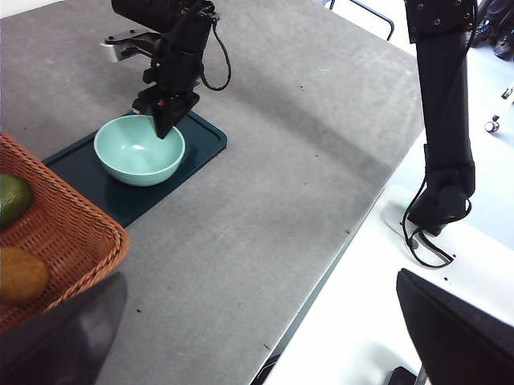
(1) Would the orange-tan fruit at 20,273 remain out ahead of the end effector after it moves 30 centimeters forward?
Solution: Nope
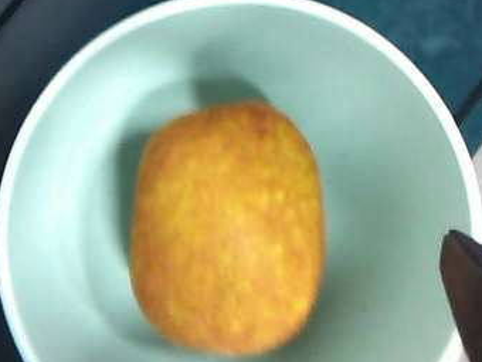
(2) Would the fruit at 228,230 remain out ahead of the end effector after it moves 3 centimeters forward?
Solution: Yep
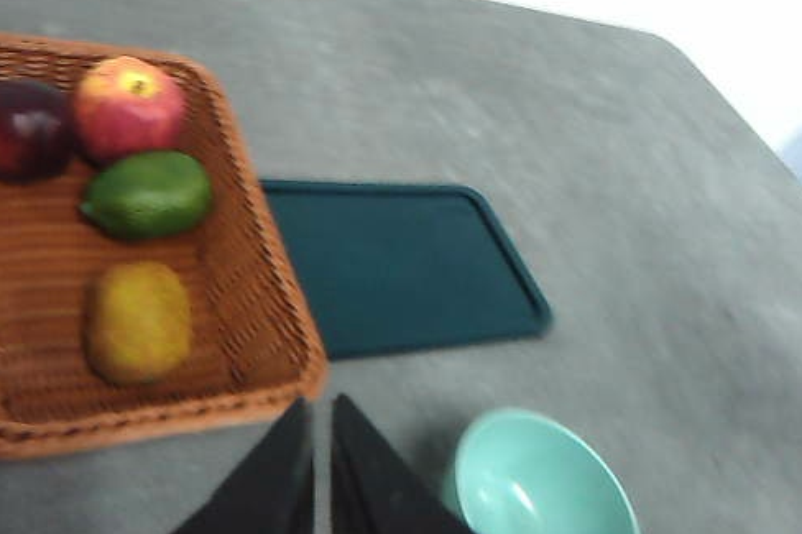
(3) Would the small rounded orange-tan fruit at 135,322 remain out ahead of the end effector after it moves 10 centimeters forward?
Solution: Yep
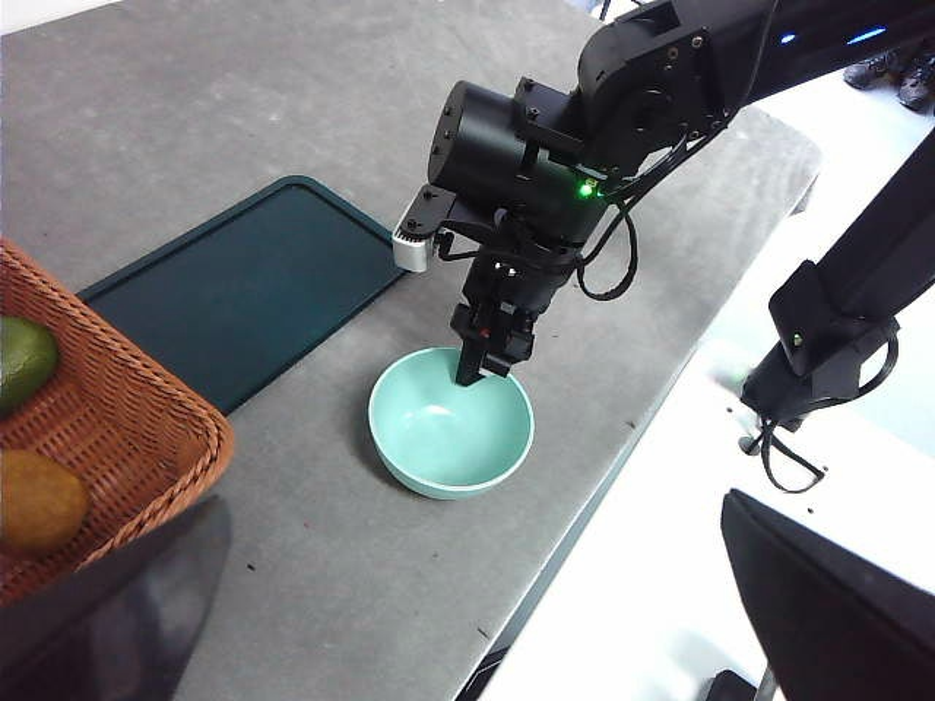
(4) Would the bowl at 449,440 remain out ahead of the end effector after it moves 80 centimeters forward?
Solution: Nope
